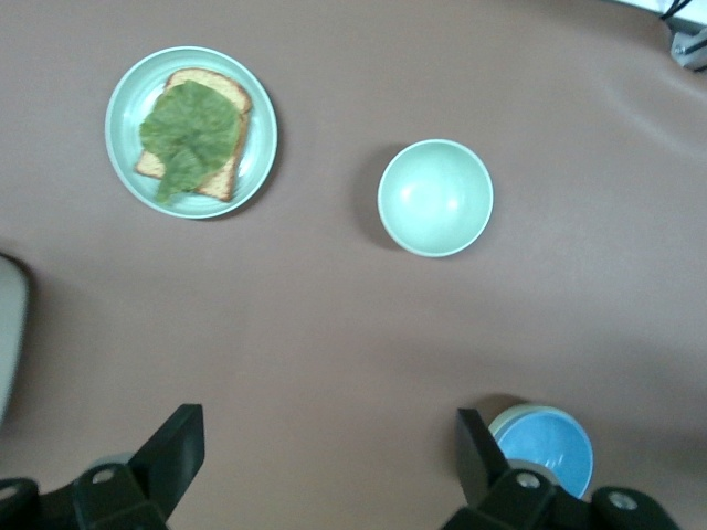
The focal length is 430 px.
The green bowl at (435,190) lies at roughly 54 cm from the camera.
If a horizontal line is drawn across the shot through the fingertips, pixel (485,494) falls below it.
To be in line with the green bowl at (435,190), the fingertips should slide 11 cm right.
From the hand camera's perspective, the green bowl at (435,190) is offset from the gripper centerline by 13 cm up.
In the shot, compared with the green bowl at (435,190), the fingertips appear lower.
